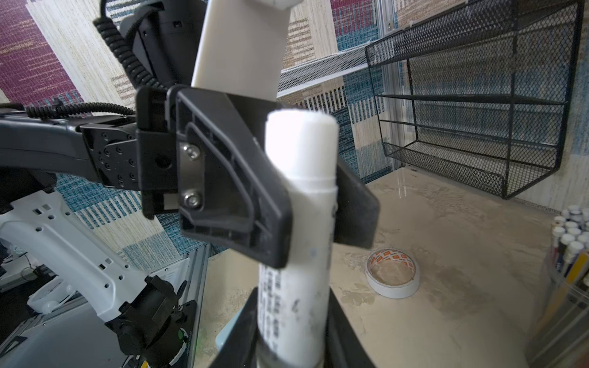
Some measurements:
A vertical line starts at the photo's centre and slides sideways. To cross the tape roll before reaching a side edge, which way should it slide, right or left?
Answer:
right
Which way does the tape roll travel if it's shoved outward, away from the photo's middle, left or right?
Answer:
right
